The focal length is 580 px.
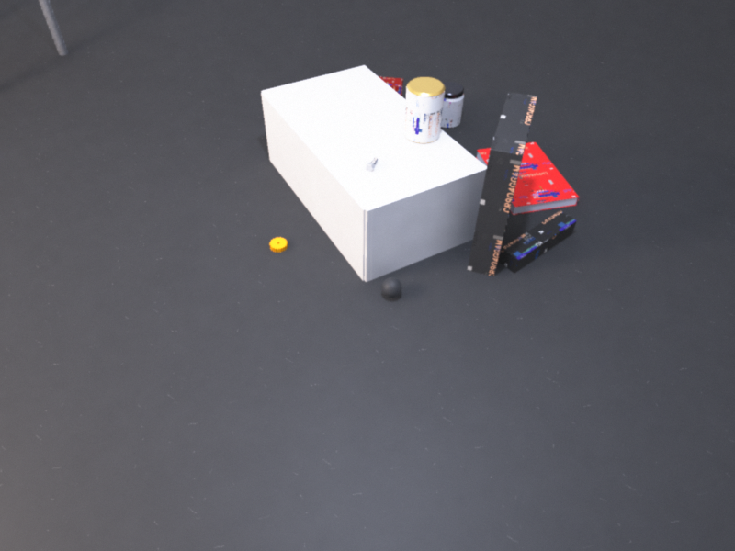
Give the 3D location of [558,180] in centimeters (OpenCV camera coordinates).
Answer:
(44.6, -22.2, 135.5)

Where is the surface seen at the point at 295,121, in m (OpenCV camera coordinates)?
(-0.153, -0.326, 1.225)

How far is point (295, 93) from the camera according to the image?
51.58 inches

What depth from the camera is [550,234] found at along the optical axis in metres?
1.196

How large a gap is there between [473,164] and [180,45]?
1.240m

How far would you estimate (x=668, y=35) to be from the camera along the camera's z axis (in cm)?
198.3

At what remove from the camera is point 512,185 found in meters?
1.005

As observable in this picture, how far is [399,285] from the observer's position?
109.8 cm

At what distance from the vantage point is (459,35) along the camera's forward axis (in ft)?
6.447

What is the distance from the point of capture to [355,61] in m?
1.818

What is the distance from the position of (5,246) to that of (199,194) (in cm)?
41.0

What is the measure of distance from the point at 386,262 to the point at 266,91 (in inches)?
19.82

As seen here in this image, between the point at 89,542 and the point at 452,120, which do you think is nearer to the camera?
the point at 89,542

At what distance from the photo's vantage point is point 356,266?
115.4cm

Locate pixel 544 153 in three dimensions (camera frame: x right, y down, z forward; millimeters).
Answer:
(437, -301, 1431)

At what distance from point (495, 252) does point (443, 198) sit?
5.71 inches

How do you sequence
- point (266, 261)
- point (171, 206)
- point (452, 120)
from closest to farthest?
point (266, 261), point (171, 206), point (452, 120)

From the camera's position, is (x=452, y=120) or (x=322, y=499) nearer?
(x=322, y=499)

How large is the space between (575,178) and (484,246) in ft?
1.421

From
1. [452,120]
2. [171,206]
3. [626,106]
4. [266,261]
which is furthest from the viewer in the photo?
[626,106]

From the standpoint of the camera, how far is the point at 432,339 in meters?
1.051

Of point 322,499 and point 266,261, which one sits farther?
point 266,261

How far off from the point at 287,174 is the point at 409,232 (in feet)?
1.276
